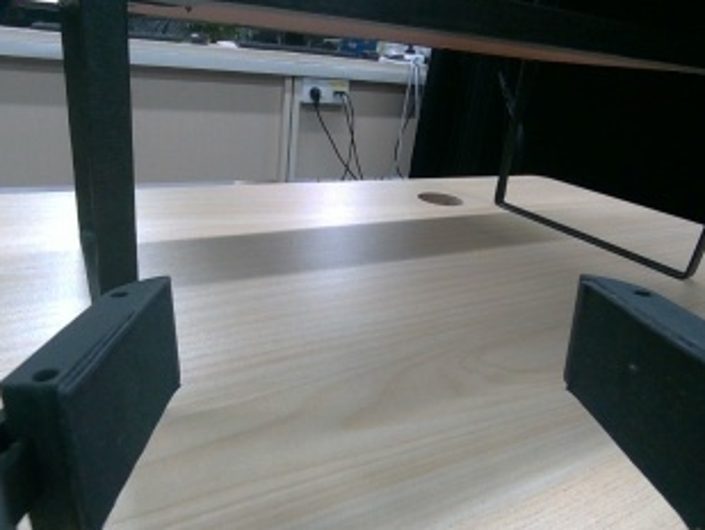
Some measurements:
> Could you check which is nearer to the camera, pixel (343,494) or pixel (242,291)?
pixel (343,494)
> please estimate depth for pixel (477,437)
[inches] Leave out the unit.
6.6
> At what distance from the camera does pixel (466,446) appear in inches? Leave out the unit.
6.4
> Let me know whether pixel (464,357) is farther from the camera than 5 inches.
yes
